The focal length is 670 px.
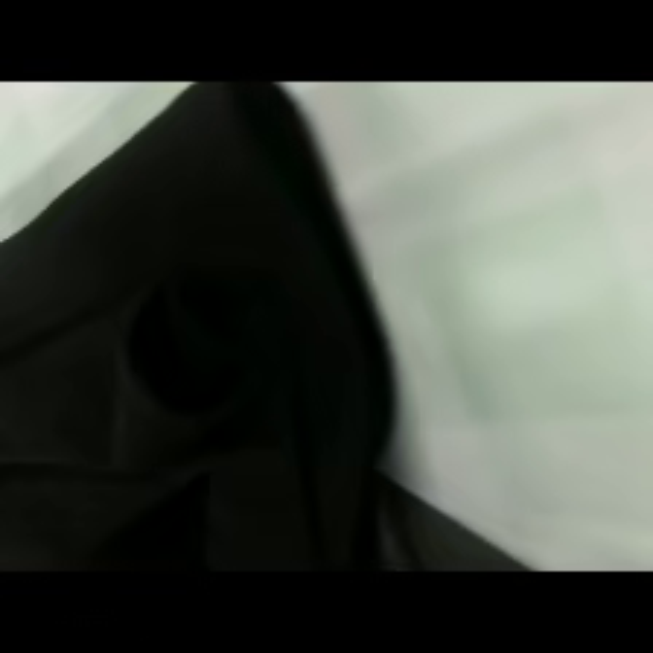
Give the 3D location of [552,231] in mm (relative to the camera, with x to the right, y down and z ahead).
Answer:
(48, -24, 120)

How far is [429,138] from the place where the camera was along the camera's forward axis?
12.9cm

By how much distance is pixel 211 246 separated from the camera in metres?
0.165

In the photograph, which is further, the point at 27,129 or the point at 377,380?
the point at 27,129

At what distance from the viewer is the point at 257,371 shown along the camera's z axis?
0.166 metres

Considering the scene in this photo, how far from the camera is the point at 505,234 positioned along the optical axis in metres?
0.126

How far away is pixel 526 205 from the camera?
0.122 meters

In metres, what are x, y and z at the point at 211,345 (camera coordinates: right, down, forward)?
(-0.018, -0.005, 0.172)

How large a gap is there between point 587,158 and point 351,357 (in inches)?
2.45

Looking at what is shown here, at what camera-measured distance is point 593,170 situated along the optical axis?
0.113 meters

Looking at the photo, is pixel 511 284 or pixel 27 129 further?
pixel 27 129

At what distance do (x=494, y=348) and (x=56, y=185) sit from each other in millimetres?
147

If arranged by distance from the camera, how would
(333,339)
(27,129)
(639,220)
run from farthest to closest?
(27,129), (333,339), (639,220)

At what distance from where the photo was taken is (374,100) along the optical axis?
0.133m

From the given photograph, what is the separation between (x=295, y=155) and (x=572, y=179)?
58 millimetres

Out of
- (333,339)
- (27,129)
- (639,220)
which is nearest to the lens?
(639,220)

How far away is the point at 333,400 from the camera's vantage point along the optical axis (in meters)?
0.157

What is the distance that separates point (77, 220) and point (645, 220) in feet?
0.479

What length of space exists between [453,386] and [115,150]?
114mm

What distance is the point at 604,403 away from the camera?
0.413 feet

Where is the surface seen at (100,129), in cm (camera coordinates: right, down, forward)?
(-5.2, -6.6, 18.9)
